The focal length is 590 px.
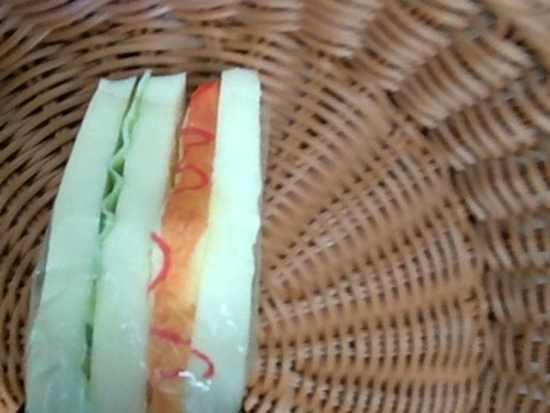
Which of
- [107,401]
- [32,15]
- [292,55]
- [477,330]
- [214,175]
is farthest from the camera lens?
[477,330]

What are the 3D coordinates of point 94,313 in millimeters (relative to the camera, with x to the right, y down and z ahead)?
(-38, 23, 120)

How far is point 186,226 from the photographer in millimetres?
131

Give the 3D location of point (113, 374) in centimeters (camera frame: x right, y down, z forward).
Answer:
(-3.3, 3.4, 11.7)

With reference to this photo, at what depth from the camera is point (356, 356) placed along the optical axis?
8.34 inches

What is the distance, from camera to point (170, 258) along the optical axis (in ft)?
0.417

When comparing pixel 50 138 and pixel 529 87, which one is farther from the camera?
pixel 50 138

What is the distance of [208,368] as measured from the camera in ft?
0.401

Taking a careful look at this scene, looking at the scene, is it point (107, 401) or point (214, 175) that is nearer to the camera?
point (107, 401)

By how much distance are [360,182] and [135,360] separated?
0.109m

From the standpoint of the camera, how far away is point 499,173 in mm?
192

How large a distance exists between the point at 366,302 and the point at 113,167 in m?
0.110

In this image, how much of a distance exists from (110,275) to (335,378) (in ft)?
0.379

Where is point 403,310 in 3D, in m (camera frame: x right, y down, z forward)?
(0.044, 0.036, 0.212)

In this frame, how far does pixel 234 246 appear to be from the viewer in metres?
0.132

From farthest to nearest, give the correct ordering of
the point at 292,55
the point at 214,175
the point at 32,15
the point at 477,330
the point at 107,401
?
the point at 477,330, the point at 292,55, the point at 32,15, the point at 214,175, the point at 107,401

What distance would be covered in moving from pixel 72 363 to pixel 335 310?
0.367 feet

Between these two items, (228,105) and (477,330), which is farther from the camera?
(477,330)

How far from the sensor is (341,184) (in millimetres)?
202

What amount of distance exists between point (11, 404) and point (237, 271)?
0.128 metres

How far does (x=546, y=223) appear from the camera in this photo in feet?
0.628

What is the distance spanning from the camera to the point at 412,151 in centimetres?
20.1
